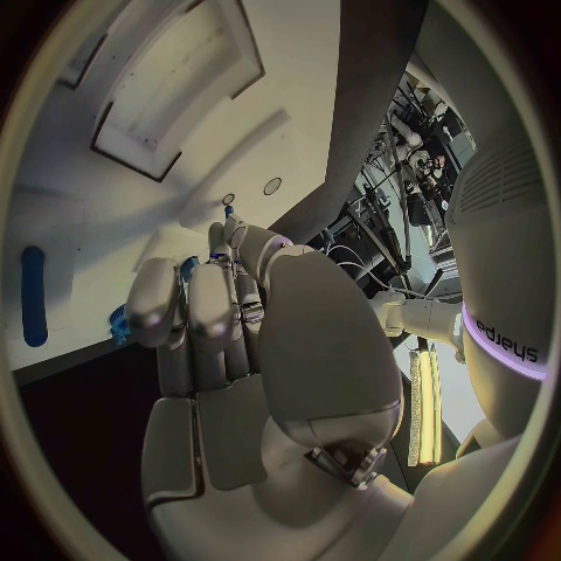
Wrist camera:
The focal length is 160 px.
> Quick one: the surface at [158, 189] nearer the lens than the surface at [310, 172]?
yes
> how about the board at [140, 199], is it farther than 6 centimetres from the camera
yes
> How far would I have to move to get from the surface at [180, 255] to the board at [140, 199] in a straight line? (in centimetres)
8.5
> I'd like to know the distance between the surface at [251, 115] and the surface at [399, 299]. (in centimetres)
52.2
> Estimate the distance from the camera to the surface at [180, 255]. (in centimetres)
15.6
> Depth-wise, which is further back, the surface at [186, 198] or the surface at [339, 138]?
surface at [339, 138]
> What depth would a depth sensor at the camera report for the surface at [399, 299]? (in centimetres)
39.5
